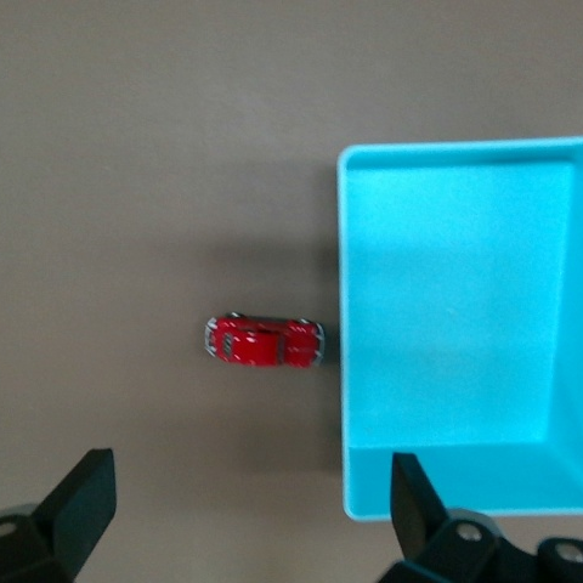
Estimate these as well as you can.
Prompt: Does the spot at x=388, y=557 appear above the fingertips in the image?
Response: No.

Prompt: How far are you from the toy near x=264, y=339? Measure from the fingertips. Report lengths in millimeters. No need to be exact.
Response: Around 268 millimeters.

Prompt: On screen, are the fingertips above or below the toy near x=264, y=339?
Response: Below.

